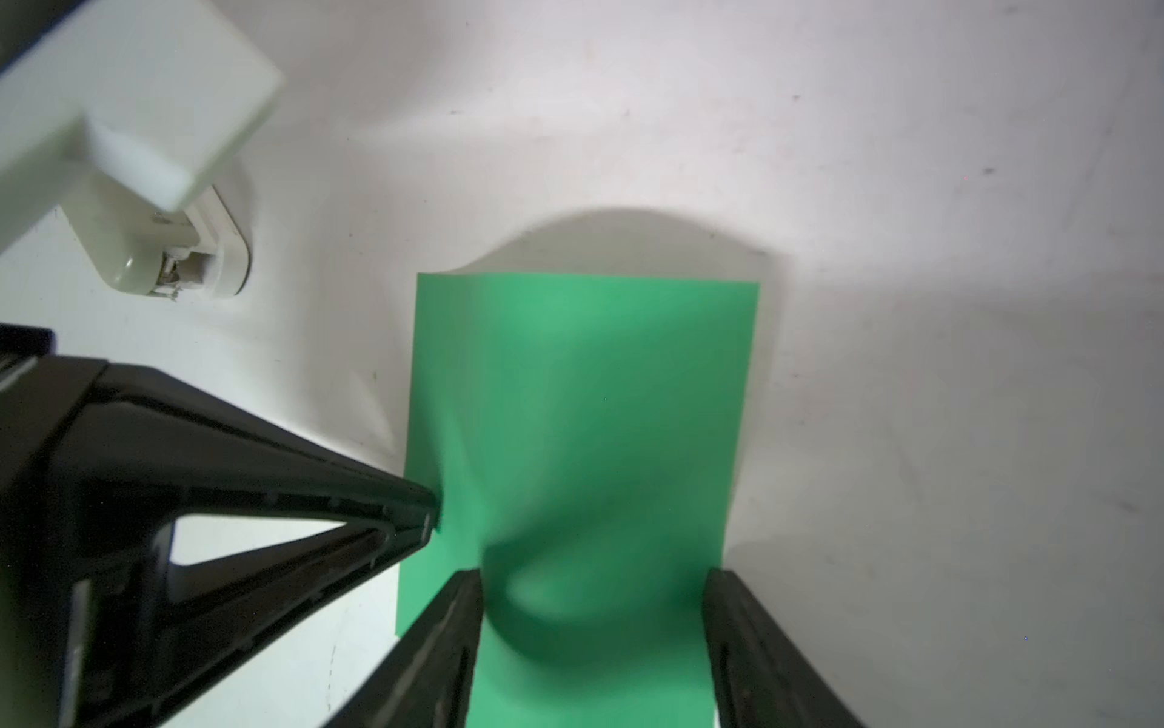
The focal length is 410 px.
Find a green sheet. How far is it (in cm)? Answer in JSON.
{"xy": [579, 377], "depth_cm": 9.9}
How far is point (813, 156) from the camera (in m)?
0.082
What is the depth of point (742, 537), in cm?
9.6
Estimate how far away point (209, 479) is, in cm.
8.2
